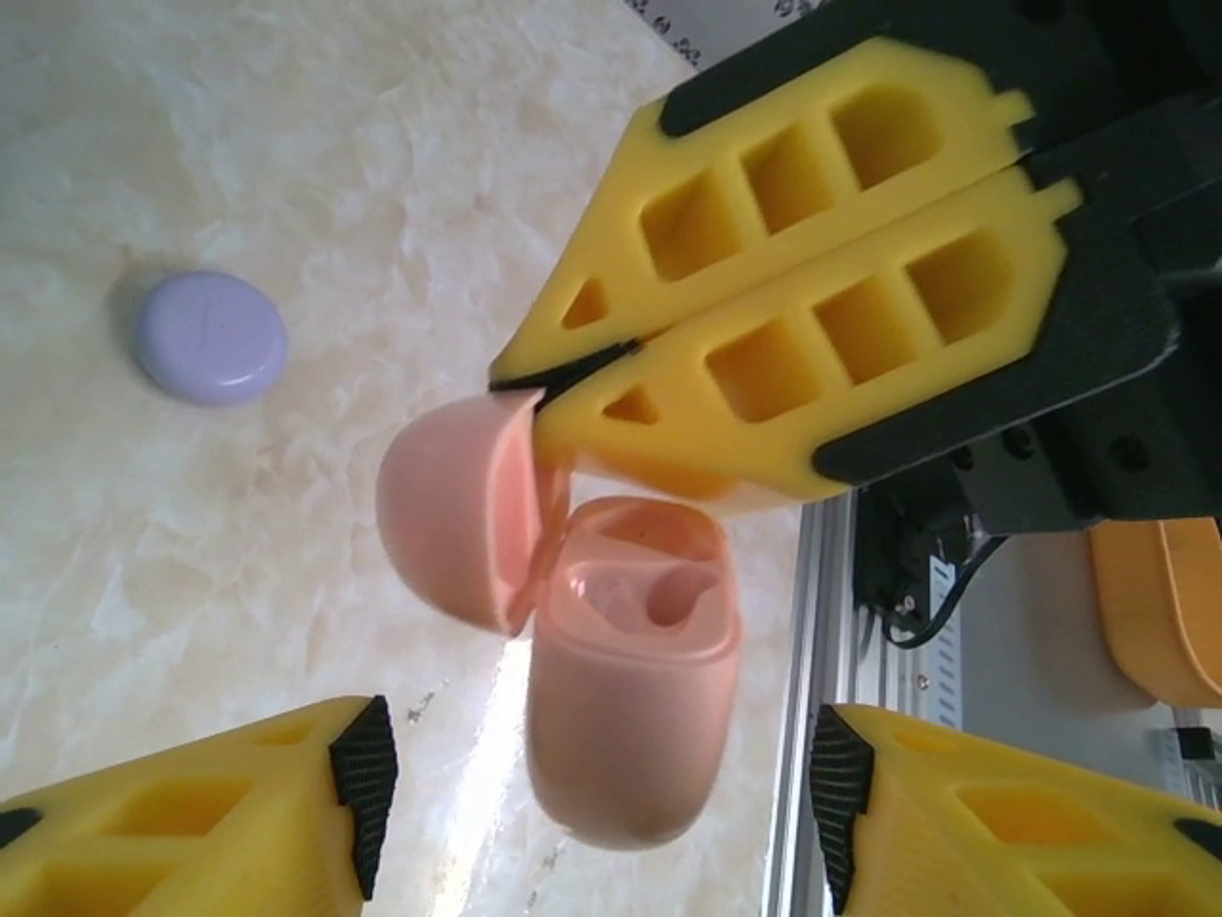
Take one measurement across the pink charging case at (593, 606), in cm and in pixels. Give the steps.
Actual size ≈ 4.7 cm
Edges: (467, 400), (708, 792)
Apparent size = √((708 − 467)² + (792 − 400)²) = 460 px
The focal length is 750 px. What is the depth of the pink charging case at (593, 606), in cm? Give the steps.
Depth = focal length × actual size ÷ apparent size = 750 × 4.7 ÷ 460 = 7.7 cm
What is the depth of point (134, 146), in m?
0.280
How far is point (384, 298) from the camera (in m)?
0.327
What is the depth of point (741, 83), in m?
0.085
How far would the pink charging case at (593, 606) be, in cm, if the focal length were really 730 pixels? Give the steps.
Depth = focal length × actual size ÷ apparent size = 730 × 4.7 ÷ 460 = 7.5 cm
